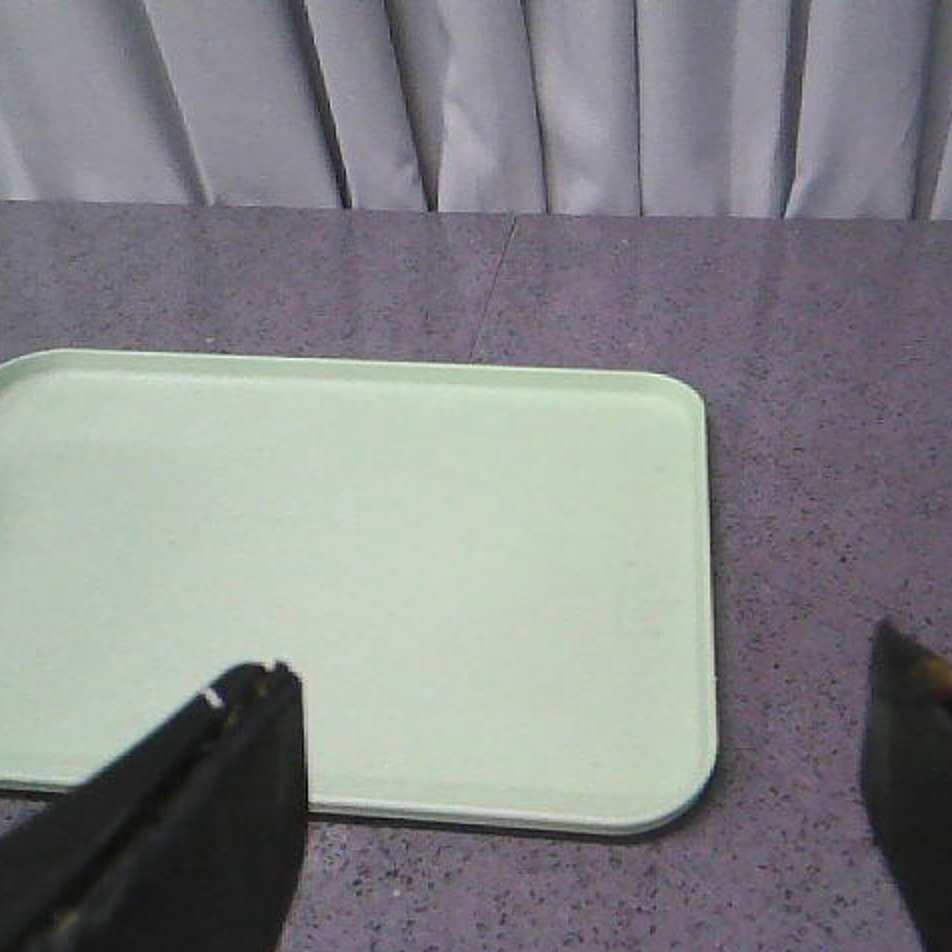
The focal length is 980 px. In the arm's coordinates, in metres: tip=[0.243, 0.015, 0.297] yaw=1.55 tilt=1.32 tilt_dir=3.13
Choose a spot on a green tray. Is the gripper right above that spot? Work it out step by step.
Green tray: pixel (469, 549)
Going straight down, the gripper lands: below the image
Error right in the image ≈ -0.051 m
Error up in the image ≈ 0.241 m
Image right, in the arm's axes = (cos(yaw), sin(yaw)) = (cos(1.55), sin(1.55)) = (0.021, 1.000)
Image up, in the arm's axes = (-sin(yaw), cos(yaw)) = (-1.000, 0.021)
Move = error right · image right + error up · image up = -0.051 · (0.021, 1.000) + 0.241 · (-1.000, 0.021) = (-0.242, -0.046) m
Target = tip + move = (0.243, 0.015) + (-0.242, -0.046) = (0.001, -0.031) m
Distance to move = √((-0.242)² + (-0.046)²) = 0.246 m
Lined up (within 0.02 m)? 0.246 ≥ 0.02, so no
